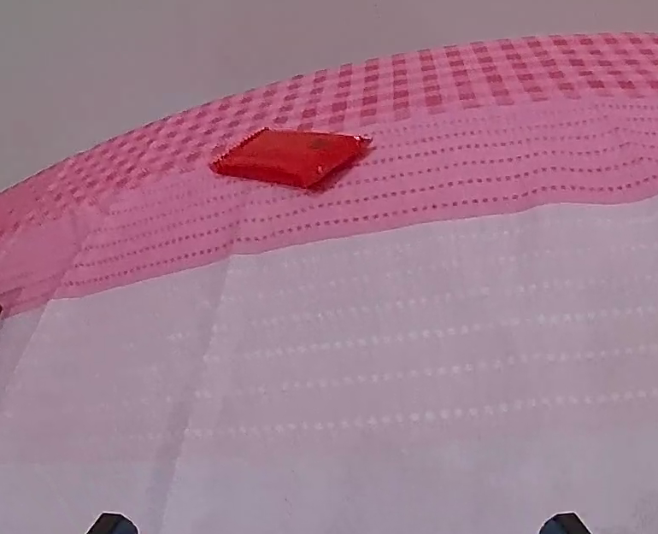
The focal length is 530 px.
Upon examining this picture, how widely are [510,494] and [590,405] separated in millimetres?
46

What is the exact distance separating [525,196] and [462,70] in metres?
0.201

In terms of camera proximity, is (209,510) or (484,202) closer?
(209,510)

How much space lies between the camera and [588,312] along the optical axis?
199 millimetres

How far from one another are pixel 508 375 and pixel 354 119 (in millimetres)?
266

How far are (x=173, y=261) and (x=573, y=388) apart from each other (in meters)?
0.246

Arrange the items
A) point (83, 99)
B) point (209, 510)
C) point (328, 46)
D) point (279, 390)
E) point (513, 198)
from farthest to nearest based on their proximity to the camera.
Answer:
point (83, 99) → point (328, 46) → point (513, 198) → point (279, 390) → point (209, 510)

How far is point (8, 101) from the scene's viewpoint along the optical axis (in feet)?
1.826

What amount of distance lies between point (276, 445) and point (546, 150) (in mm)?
232

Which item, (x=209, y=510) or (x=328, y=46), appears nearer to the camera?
(x=209, y=510)

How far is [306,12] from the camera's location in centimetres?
47.9

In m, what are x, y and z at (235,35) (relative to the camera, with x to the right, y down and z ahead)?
(-0.095, -0.243, 0.501)

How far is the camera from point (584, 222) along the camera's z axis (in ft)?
0.791

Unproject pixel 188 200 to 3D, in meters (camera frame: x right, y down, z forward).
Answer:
(-0.104, -0.052, 0.382)

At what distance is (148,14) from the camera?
489mm

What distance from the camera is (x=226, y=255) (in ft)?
1.003

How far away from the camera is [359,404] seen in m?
0.199

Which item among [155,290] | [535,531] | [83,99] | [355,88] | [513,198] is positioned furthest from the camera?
[83,99]

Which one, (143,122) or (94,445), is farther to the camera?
(143,122)

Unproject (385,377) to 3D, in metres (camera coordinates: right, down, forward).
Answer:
(0.023, 0.044, 0.205)

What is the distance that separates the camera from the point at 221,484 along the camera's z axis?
0.189 meters

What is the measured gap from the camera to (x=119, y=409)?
0.239 meters

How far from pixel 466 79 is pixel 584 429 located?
1.056ft
